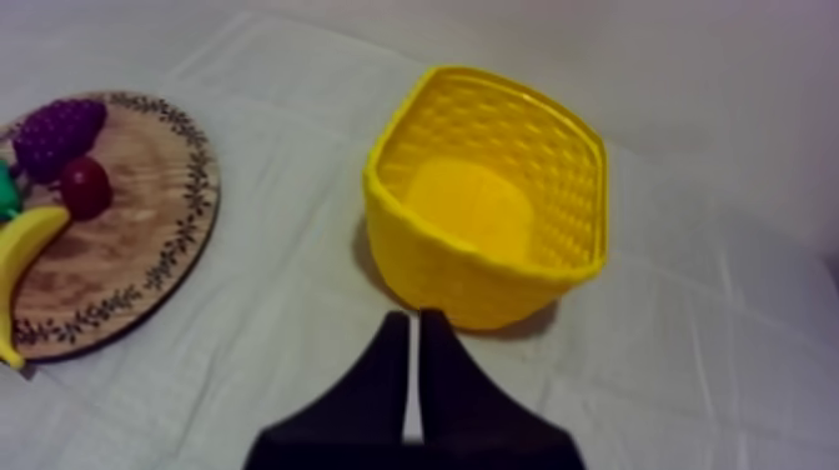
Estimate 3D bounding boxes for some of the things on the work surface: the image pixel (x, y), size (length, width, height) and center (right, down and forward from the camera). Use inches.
- yellow basket: [486, 196]; [8.7, 7.2, 4.3]; [2.2, -1.3, 16.0] in

